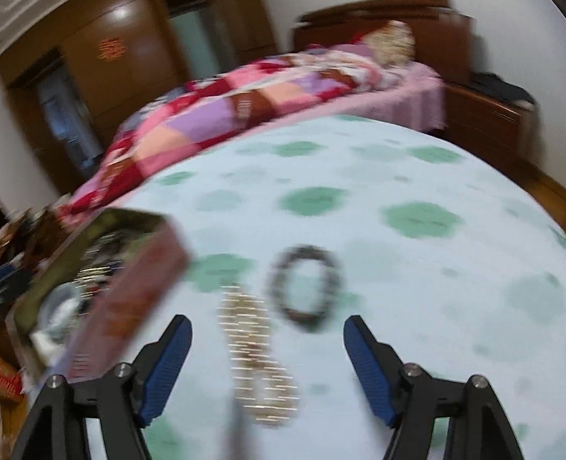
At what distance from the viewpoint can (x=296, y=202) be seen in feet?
0.858

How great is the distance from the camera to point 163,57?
2.404 m

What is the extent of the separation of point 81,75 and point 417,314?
367.9 centimetres

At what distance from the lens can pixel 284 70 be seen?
1182mm

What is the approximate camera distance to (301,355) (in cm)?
14.4

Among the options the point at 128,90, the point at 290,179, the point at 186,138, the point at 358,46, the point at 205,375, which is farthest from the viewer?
the point at 128,90

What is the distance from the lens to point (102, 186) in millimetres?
778

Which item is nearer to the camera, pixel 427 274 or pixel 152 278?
pixel 427 274

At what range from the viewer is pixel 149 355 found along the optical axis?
74 millimetres

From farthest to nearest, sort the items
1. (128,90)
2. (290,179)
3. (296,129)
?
(128,90) > (296,129) > (290,179)

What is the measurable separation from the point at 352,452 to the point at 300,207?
0.213 metres

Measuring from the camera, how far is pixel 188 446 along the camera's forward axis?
0.347 feet

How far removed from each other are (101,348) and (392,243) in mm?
252

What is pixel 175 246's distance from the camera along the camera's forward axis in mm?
224

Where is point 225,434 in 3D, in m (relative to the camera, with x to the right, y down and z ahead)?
(-0.032, 0.120, 0.111)

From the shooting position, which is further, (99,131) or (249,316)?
(99,131)

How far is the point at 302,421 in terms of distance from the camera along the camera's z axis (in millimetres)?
112

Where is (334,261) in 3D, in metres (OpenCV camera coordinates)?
(0.040, 0.024, 0.194)

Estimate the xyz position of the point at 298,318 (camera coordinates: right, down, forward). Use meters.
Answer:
(0.011, 0.059, 0.165)

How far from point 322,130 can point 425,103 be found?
3.867 ft

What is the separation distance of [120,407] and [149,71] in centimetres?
351.6

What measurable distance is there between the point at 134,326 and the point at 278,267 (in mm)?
137

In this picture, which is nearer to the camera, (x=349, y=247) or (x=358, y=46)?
(x=349, y=247)
